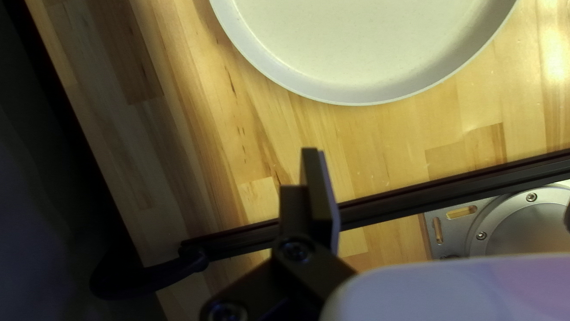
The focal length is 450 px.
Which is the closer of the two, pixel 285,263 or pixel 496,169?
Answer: Pixel 285,263
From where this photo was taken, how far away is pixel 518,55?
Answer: About 38.5cm
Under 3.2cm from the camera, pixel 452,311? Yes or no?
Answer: No
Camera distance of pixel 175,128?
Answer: About 40.3cm
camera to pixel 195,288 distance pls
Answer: About 46.1cm
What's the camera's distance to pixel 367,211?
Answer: About 42.8cm
